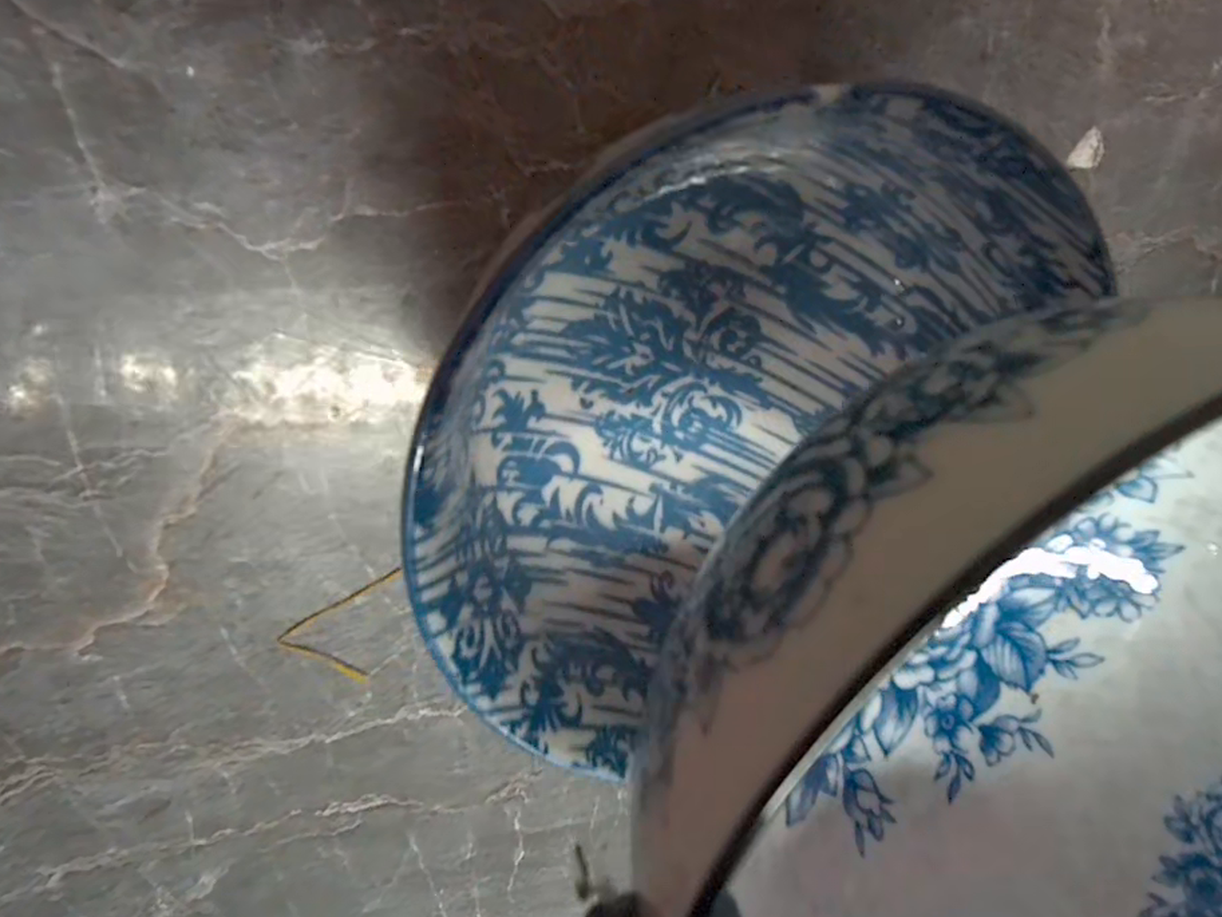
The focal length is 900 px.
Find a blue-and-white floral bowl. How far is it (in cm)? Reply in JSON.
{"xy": [799, 230], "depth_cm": 16.6}
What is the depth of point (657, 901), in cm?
8.0
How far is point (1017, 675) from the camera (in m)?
0.150
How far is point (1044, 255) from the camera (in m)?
0.141
